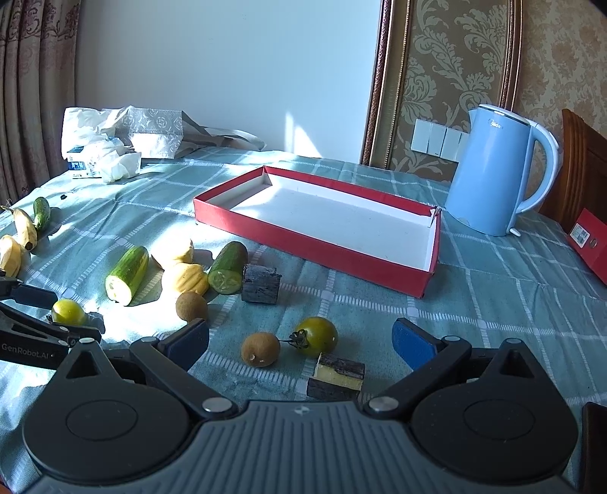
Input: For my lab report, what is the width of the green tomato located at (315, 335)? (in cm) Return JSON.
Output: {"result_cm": 3.3}
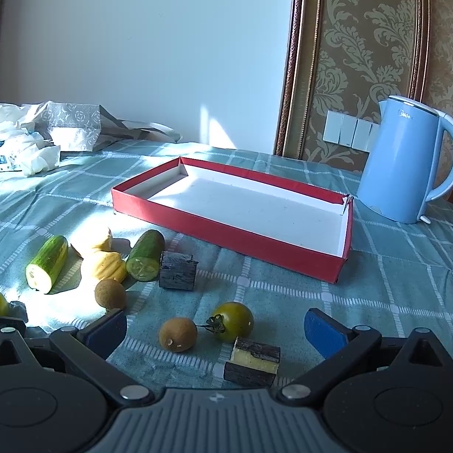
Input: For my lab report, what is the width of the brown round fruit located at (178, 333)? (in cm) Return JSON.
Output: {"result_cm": 2.9}
